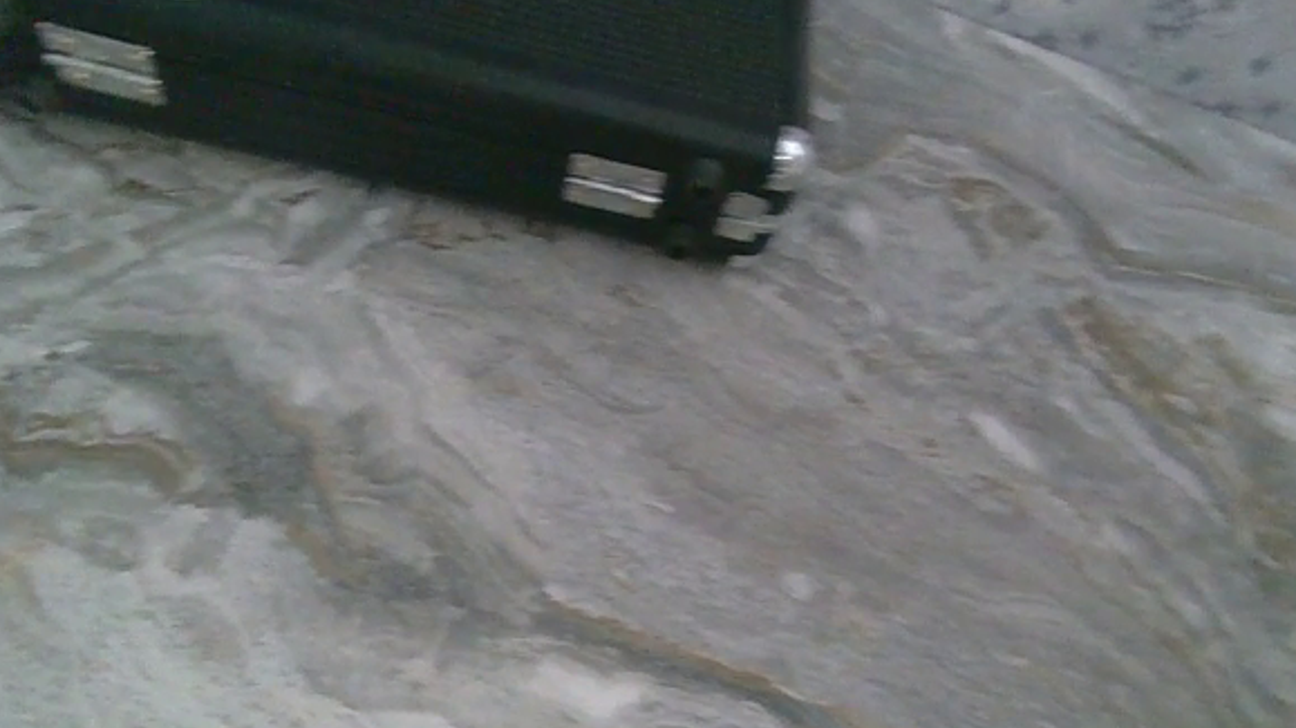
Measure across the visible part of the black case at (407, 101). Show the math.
Physical size ~ 25.5 cm
Endpoints: (59, 101), (804, 101)
Size in the image = 804 - 59 = 745 px
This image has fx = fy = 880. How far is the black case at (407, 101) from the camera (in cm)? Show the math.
Distance = focal length * physical size / size in the image = 880 * 25.5 / 745 = 30.1 cm
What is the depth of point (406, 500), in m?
0.28
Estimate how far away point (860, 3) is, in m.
0.44
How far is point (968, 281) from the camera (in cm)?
38.0
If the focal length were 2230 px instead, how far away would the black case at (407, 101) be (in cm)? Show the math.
Distance = focal length * physical size / size in the image = 2230 * 25.5 / 745 = 76.3 cm
